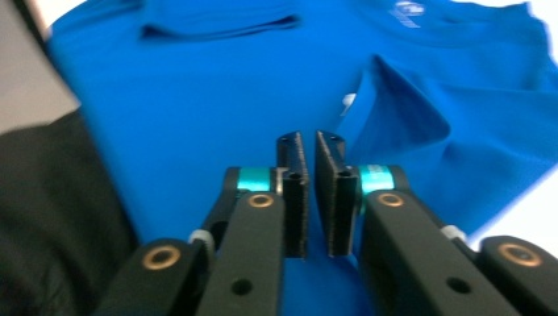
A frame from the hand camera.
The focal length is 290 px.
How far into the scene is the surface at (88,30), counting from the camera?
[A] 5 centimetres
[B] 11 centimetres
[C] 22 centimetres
C

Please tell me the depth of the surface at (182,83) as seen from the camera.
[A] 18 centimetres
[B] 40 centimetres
A

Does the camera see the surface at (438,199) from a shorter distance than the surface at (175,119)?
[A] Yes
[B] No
A

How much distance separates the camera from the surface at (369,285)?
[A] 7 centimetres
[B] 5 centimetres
A

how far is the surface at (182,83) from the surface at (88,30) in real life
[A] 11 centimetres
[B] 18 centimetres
A

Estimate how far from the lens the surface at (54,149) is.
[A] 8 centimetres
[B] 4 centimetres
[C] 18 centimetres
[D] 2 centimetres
C

